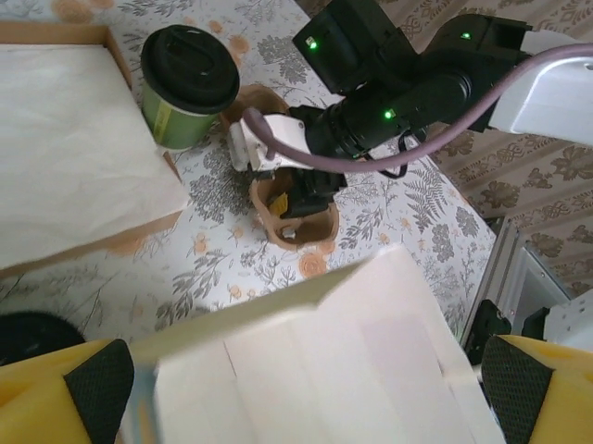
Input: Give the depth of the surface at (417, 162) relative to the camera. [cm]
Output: Around 63.7cm.
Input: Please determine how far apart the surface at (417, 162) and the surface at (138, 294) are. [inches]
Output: 19.6in or so.
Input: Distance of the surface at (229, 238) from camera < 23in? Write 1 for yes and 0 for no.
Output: 1
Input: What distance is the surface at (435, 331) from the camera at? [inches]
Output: It's roughly 6.0in from the lens.
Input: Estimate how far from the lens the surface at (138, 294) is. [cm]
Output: It's roughly 34.6cm from the lens.
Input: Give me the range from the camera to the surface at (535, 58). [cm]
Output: About 23.0cm.
